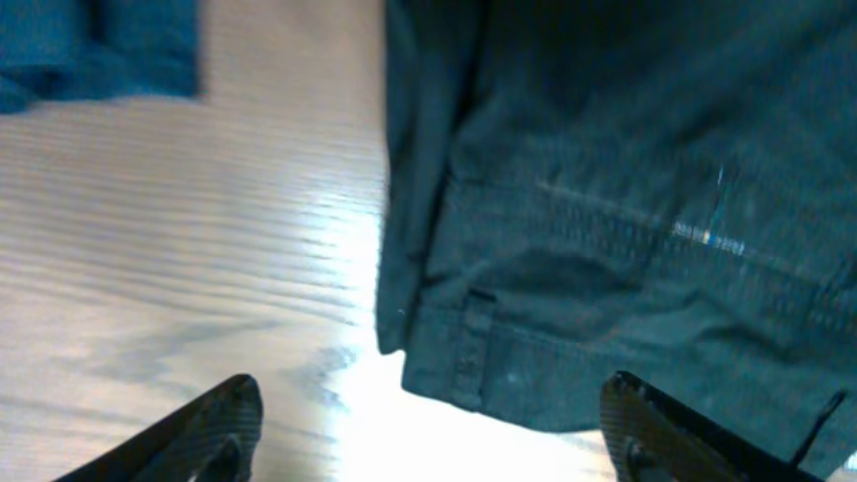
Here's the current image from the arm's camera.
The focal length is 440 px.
(1) How far away along the pointing direction is the dark cloth at (87,48) from the gripper fingertips?
[a] 0.096 m
[b] 0.449 m
[c] 0.208 m
Solution: [a] 0.096 m
(2) Are my fingertips within 0.3 m of the garment at (620,229)?
[a] No
[b] Yes
Solution: [b] Yes
(3) Find the left/right offset of the dark cloth at (87,48) relative to the tips of the gripper.
[a] right 0.121 m
[b] left 0.121 m
Solution: [b] left 0.121 m
(4) Looking through the wrist camera, do I go up or down to face the dark cloth at (87,48) head-on?
[a] down
[b] up
Solution: [b] up
